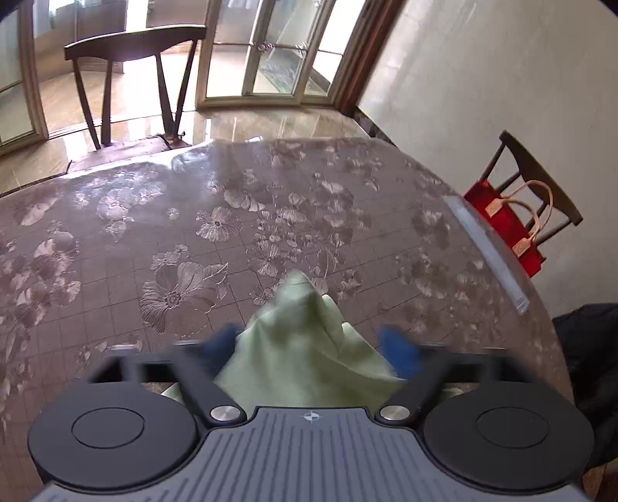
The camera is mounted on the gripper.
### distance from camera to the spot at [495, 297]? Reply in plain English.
It's roughly 406 millimetres from the lens.

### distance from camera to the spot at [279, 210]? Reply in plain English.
It's roughly 372 millimetres from the lens.

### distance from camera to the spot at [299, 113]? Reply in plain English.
It's roughly 2132 millimetres from the lens.

